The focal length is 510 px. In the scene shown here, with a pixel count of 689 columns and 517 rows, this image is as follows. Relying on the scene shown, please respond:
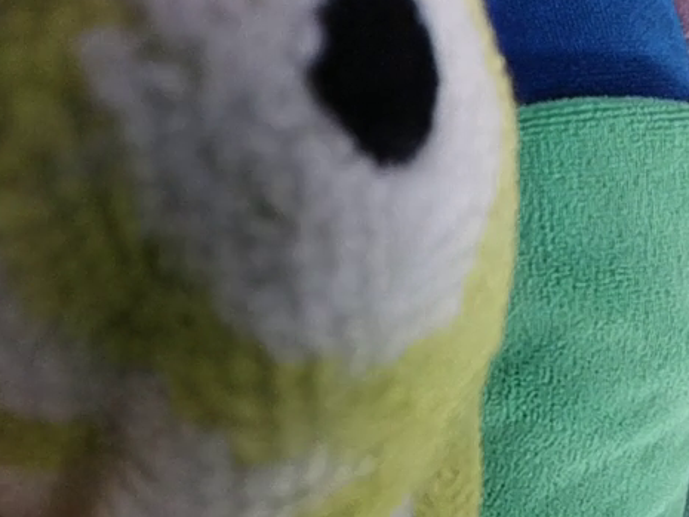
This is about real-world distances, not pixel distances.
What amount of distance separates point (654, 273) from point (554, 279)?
0.023 meters

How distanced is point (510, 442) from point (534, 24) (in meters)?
0.094

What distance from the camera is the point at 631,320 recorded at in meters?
0.096

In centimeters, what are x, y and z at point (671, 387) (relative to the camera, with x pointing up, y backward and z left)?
(-2.9, -9.8, -7.6)

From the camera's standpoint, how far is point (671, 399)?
0.098 m

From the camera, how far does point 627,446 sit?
9.9 centimetres

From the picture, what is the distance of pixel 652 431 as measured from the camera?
3.91 inches

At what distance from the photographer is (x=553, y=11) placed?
102mm

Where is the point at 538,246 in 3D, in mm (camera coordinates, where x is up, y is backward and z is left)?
(2, -98, -40)

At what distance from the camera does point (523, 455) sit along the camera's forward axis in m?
0.102

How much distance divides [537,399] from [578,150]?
0.052 metres

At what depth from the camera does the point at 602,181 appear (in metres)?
0.093

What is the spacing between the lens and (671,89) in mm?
99

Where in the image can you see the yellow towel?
(191, 283)

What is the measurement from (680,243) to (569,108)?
1.47 inches
